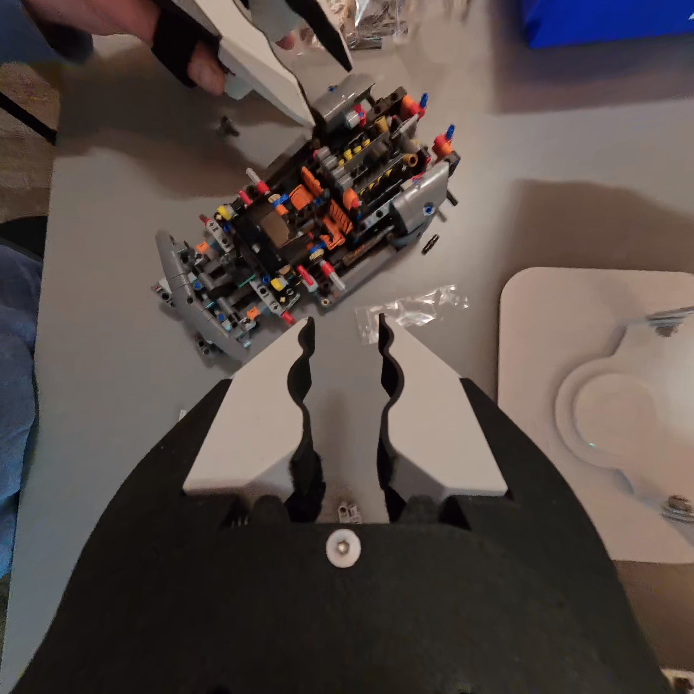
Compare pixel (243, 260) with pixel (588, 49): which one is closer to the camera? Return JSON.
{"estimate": "pixel (243, 260)"}

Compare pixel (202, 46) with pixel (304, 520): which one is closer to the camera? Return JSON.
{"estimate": "pixel (202, 46)"}

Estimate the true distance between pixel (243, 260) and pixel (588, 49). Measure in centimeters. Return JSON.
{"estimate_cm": 33.6}

